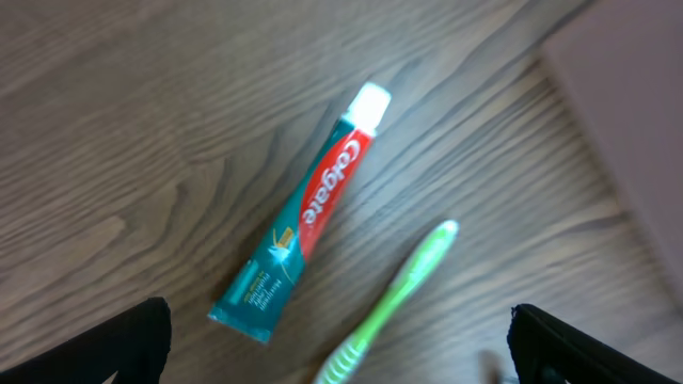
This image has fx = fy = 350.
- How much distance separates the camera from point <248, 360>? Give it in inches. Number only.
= 7.6
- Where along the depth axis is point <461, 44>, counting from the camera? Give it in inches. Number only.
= 7.5
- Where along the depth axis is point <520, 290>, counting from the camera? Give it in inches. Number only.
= 7.6
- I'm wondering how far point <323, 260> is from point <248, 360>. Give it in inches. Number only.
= 2.8
